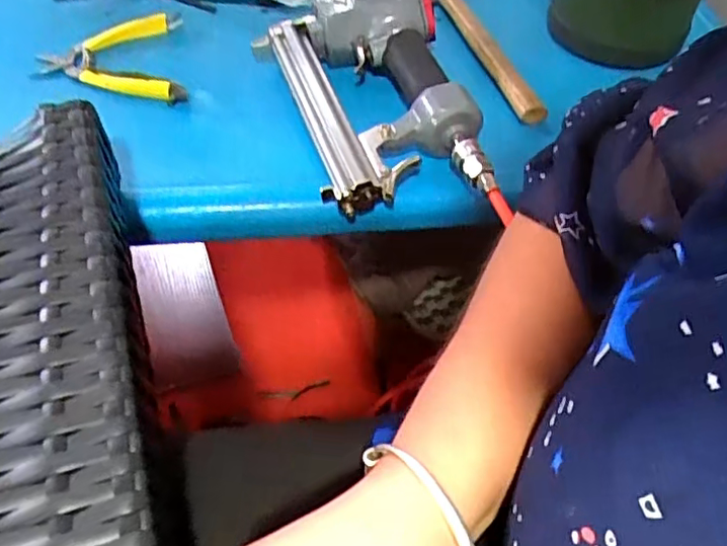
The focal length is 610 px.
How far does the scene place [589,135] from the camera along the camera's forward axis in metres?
0.29

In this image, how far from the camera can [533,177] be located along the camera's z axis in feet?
1.03

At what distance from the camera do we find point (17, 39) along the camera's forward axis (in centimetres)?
63.6

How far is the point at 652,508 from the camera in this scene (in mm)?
147

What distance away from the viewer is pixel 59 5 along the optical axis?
66.1 centimetres

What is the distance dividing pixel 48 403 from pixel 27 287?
0.236 feet

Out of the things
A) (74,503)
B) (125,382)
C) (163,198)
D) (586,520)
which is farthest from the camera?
(163,198)

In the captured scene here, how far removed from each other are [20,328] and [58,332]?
0.060 ft

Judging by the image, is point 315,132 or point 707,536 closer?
point 707,536

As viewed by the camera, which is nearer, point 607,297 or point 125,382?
point 607,297

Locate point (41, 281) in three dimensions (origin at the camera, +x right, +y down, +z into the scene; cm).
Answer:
(-16.6, 0.5, 32.6)

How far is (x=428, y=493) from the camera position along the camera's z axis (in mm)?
201

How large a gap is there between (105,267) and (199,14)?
0.42 meters

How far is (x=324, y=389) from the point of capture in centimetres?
94.6

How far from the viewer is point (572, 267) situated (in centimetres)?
28.5

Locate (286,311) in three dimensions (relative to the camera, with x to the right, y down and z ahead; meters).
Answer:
(-0.136, 0.069, 1.085)

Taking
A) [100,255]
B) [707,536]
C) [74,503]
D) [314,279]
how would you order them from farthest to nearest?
[314,279] > [100,255] > [74,503] > [707,536]

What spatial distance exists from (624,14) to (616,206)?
392mm

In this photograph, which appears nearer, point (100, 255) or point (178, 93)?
point (100, 255)

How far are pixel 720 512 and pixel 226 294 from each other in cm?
100.0

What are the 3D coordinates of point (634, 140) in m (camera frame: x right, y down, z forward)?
(0.114, -0.056, 0.251)

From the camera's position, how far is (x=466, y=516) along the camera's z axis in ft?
0.68

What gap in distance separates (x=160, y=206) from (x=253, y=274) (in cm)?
58.4
